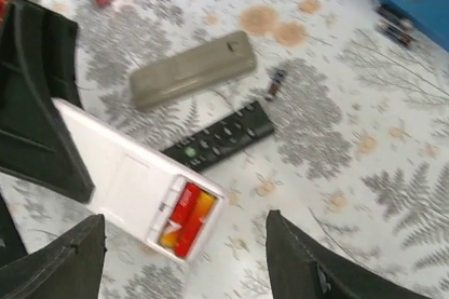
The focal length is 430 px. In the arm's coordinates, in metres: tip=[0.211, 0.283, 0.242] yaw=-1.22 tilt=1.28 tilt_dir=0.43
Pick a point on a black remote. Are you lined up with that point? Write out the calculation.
Black remote: at (245, 126)
Where the gripper would land if it went straight down: (259, 296)
Offset right in the image ~ -0.002 m
Offset up in the image ~ 0.151 m
Image right, in the arm's axes = (cos(yaw), sin(yaw)) = (cos(-1.22), sin(-1.22)) = (0.344, -0.939)
Image up, in the arm's axes = (-sin(yaw), cos(yaw)) = (0.939, 0.344)
Move = offset right * image right + offset up * image up = -0.002 * (0.344, -0.939) + 0.151 * (0.939, 0.344) = (0.141, 0.054) m
Goal = tip + move = (0.211, 0.283) + (0.141, 0.054) = (0.352, 0.337) m
Distance to move = sqrt(0.141**2 + 0.054**2) = 0.151 m
Lined up (within 0.02 m)? 0.151 >= 0.02, so no
